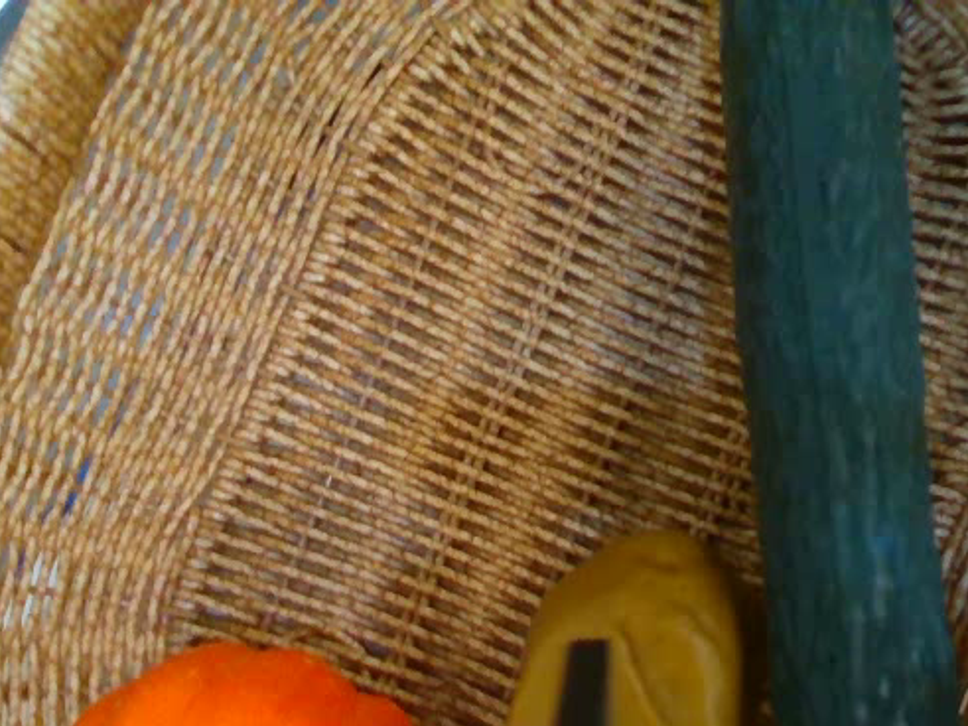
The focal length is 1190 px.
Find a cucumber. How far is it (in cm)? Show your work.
Position in the image: (864, 675)
Opposite edges: (752, 440), (923, 425)
Apparent size = sqrt((923 - 752)^2 + (440 - 425)^2) = 172 px
Actual size: about 3.1 cm
Distance from the camera = focal length * actual size / apparent size = 1190 * 3.1 / 172 = 21.4 cm
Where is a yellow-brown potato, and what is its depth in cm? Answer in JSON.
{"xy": [649, 592], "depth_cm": 24.1}
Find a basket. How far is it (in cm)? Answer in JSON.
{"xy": [369, 324], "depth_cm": 30.7}
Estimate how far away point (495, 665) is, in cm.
29.2
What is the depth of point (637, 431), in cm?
29.5
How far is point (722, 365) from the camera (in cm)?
29.4
